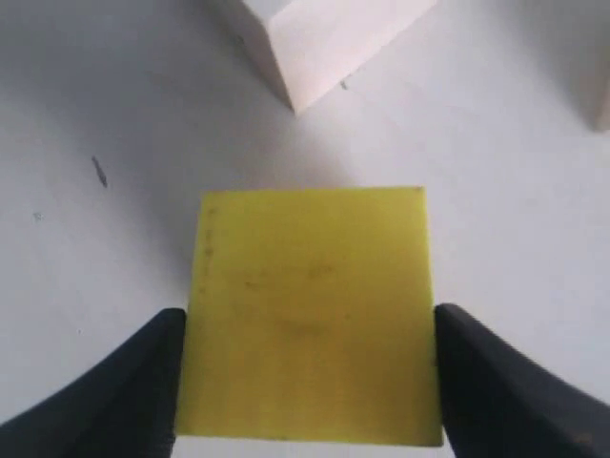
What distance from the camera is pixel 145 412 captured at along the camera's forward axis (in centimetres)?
9.4

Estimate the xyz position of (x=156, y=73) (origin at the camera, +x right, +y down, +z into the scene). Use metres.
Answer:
(-0.062, -0.058, 0.200)

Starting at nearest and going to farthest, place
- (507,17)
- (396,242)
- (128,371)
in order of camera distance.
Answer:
1. (128,371)
2. (396,242)
3. (507,17)

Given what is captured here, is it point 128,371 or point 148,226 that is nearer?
point 128,371

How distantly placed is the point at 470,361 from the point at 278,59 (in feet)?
0.301

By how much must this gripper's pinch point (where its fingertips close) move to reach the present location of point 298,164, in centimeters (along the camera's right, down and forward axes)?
(-0.3, -5.3, 7.3)

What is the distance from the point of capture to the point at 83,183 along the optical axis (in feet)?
0.660

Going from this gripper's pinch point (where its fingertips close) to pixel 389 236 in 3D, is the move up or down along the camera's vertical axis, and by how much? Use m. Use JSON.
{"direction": "up", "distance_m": 0.028}

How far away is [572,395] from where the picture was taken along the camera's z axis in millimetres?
77

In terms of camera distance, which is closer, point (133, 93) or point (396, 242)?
point (396, 242)

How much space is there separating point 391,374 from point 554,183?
123mm

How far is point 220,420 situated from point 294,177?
0.359 ft

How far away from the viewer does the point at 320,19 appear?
12.6cm

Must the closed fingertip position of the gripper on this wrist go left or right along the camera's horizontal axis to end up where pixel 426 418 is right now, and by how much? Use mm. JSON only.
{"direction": "right", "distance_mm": 24}

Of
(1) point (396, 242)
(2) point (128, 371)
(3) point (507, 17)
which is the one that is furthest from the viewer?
(3) point (507, 17)

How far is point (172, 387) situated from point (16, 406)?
135 mm

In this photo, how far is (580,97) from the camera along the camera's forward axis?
18.4 centimetres

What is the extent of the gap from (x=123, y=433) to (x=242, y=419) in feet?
0.087

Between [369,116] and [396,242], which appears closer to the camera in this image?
[396,242]

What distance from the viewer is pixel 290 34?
123mm

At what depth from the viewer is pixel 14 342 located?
20.0cm

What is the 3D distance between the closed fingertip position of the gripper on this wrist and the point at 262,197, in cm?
3.9

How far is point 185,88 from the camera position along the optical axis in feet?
0.653

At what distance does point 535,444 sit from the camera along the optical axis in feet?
0.239

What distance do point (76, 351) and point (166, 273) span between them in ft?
0.163

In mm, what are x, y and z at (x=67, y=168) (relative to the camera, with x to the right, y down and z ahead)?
(-101, -18, 202)

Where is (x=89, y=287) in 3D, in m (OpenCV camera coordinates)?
(-0.090, 0.032, 0.199)
